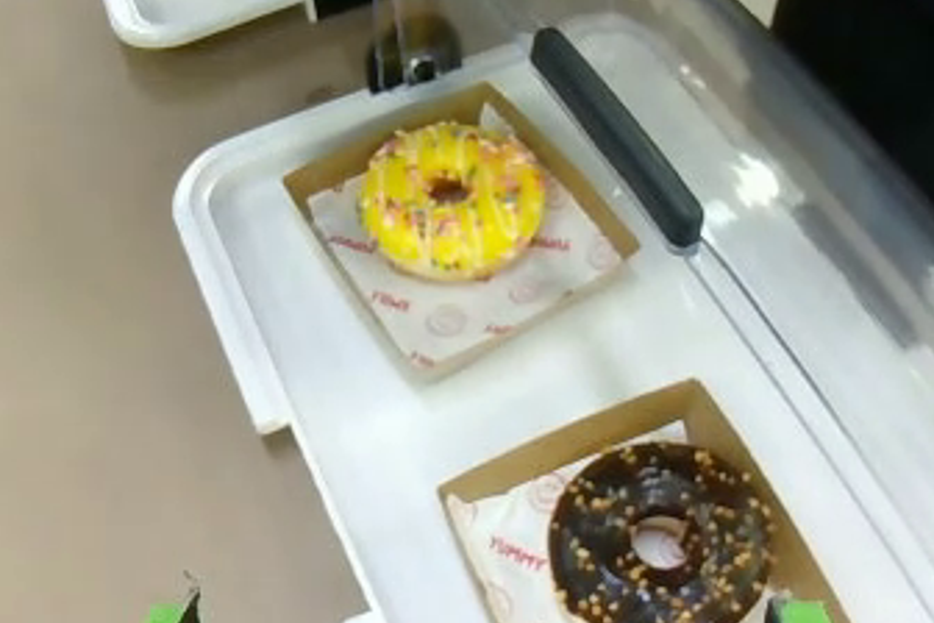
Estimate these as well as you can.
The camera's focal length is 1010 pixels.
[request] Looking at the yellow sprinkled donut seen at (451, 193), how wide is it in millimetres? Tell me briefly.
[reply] For the yellow sprinkled donut seen at (451, 193), the width is 93 mm.
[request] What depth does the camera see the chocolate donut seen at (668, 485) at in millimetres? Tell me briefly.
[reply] Along the camera's viewing axis, the chocolate donut seen at (668, 485) is 412 mm out.
